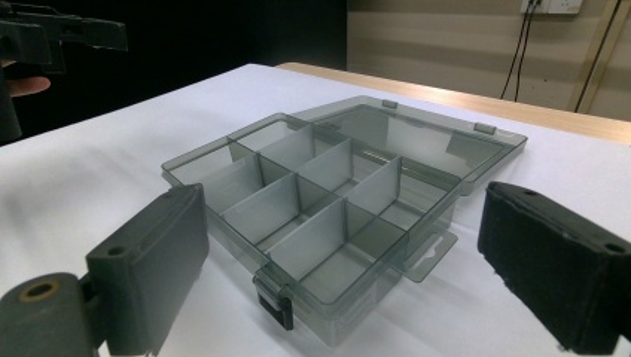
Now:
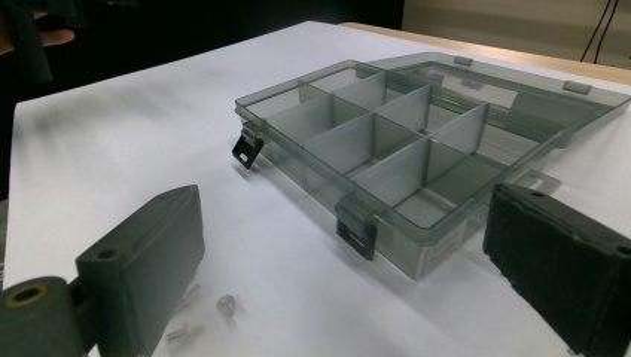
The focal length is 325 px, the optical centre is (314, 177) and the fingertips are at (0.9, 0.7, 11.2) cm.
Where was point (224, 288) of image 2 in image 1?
out of view
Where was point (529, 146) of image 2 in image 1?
[439, 194]
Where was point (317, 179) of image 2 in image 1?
[237, 248]
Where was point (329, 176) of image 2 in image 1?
[245, 247]
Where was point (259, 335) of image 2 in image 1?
out of view
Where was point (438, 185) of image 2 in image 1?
[359, 239]
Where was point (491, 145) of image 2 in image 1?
[411, 190]
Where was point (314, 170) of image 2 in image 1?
[233, 240]
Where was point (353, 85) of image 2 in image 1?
[279, 142]
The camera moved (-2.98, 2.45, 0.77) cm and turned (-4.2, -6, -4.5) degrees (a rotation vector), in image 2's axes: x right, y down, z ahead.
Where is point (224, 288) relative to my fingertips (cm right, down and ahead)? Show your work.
In image 1: out of view, so can't triangulate
Depth ≈ 17.4 cm
Right of the camera = (x − centre x) × depth ÷ focal length = (224 − 314) × 17.4 ÷ 325 = -4.8 cm
Down from the camera = (y − centre y) × depth ÷ focal length = (288 − 177) × 17.4 ÷ 325 = 5.9 cm
From the fingertips = (right, down, depth) − fingertips = (-4.8, 5.9, 17.4) − (0.9, 0.7, 11.2) = (-5.7, 5.2, 6.2) cm
Would the fingertips close on that exact spot? no
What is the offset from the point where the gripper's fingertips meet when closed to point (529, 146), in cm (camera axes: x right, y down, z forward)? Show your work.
In image 1: (439, 194)
Lens distortion: small
Corrected for the turn = (439, 194) rotated by (4.2, 6, 4.5) degrees = (479, 182)
Parallax in x = 479 − 529 = -50 px
Pixels from centre = 479 − 314 = 165 px
Depth = (focal length × move right − pixels from centre × move ahead) ÷ parallax = (325 × (-2.98) − 165 × 0.77) ÷ (-50) = (-968.5 − 127.05) ÷ (-50) = -1095.55 ÷ (-50) = 21.9 cm
Right of the camera = (x − centre x) × depth ÷ focal length = (529 − 314) × 21.9 ÷ 325 = 14.5 cm
Down from the camera = (y − centre y) × depth ÷ focal length = (146 − 177) × 21.9 ÷ 325 = -2.1 cm
From the fingertips = (right, down, depth) − fingertips = (14.5, -2.1, 21.9) − (0.9, 0.7, 11.2) = (13.6, -2.8, 10.7) cm
Would the fingertips close on that exact spot? no
